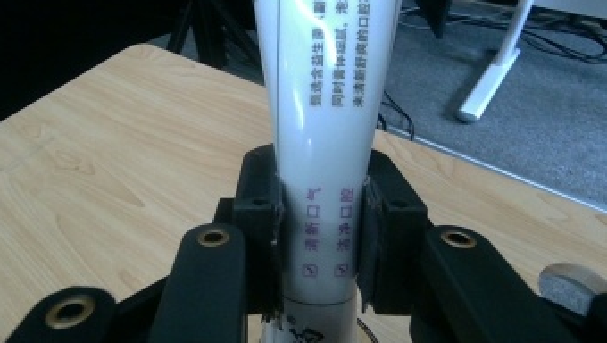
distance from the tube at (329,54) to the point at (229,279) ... 1.7 in
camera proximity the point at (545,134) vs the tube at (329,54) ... the tube at (329,54)
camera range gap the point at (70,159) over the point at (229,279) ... 12.3 in
